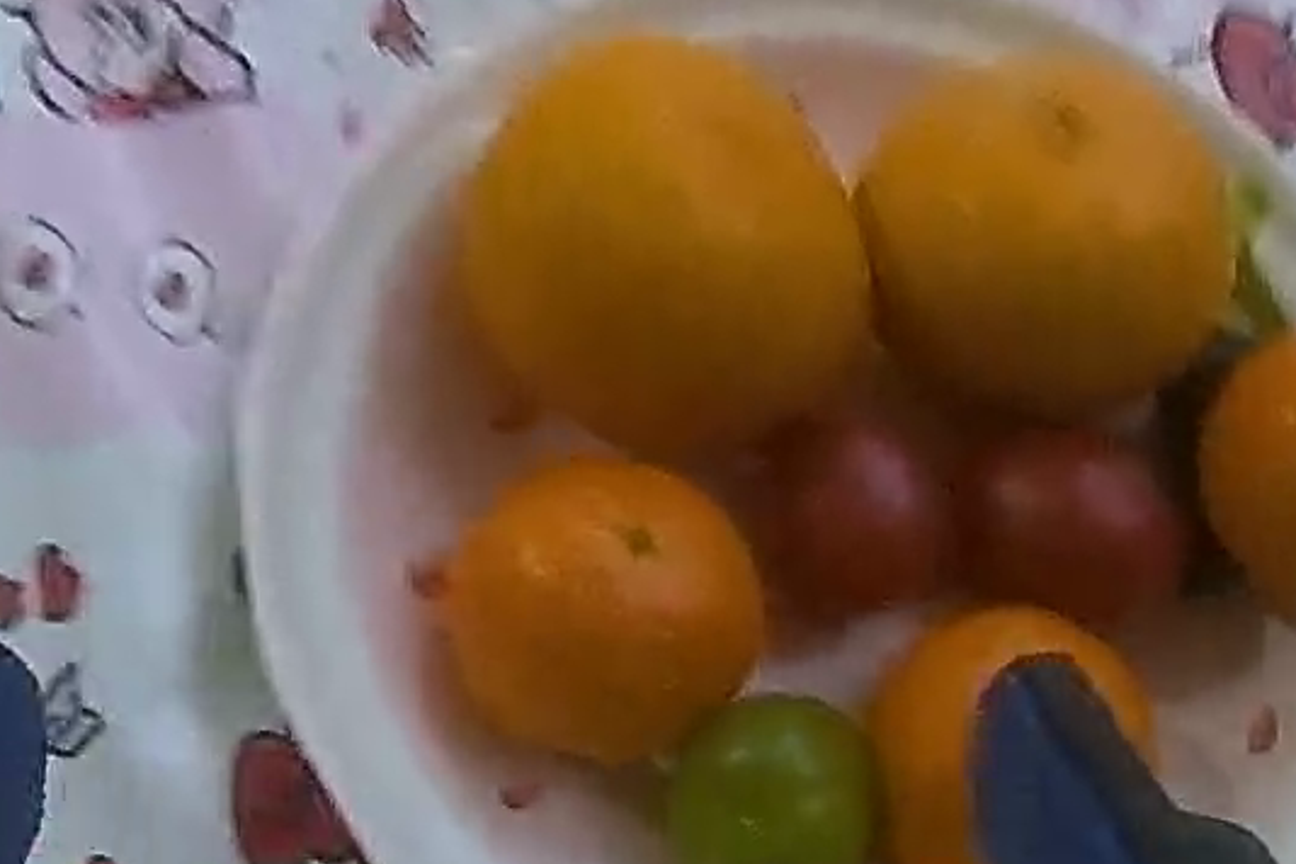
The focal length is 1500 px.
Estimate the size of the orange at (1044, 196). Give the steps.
Real span: about 5.7 cm
Edge pixels: (1018, 60), (1088, 420)
Apparent span = sqrt((1088 - 1018)^2 + (420 - 60)^2) = 367 px
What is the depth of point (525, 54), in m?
0.25
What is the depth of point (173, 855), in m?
0.20
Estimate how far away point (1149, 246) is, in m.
0.21
